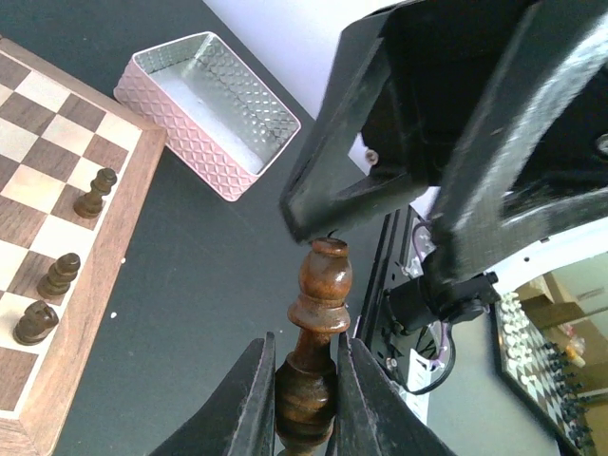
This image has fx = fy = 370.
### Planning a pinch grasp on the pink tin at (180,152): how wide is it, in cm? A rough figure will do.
20 cm

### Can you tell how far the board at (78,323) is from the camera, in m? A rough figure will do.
0.23 m

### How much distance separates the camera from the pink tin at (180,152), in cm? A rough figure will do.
40 cm

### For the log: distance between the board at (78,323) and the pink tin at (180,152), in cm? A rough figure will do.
22 cm

